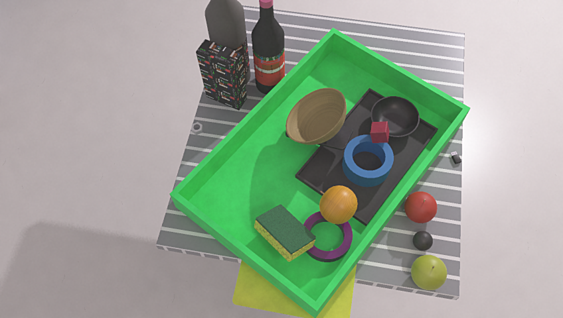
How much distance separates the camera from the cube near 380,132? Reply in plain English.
The scene depth at the cube near 380,132 is 1.18 meters.
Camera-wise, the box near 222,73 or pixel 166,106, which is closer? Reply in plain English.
In the comparison between the box near 222,73 and pixel 166,106, the closer to the camera is the box near 222,73.
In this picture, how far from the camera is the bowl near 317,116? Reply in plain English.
Along the camera's viewing axis, the bowl near 317,116 is 1.25 meters out.
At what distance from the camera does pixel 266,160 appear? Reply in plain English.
From where the picture was taken, pixel 266,160 is about 1.25 meters away.
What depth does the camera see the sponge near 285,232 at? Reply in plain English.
The photo places the sponge near 285,232 at a depth of 1.09 meters.
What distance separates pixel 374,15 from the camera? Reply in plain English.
Along the camera's viewing axis, pixel 374,15 is 2.27 meters out.
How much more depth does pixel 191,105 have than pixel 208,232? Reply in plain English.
The range offset of pixel 191,105 beyond pixel 208,232 is 0.91 meters.
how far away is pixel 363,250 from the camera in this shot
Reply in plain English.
The distance from the camera to pixel 363,250 is 1.08 meters.
